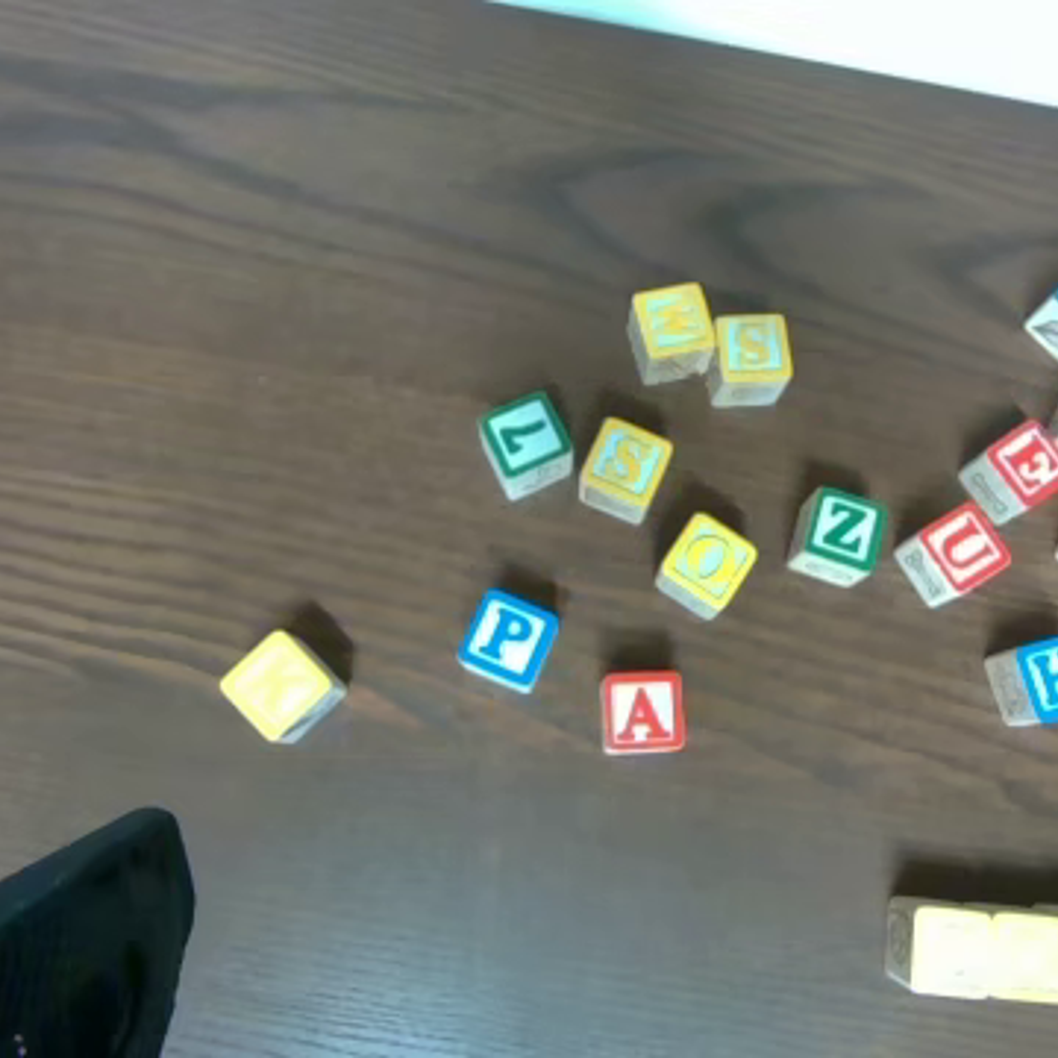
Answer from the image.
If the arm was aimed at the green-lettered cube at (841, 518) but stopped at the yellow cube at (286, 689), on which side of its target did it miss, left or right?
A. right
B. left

B.

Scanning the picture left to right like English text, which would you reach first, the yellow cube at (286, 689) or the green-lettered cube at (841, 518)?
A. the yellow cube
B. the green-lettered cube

A.

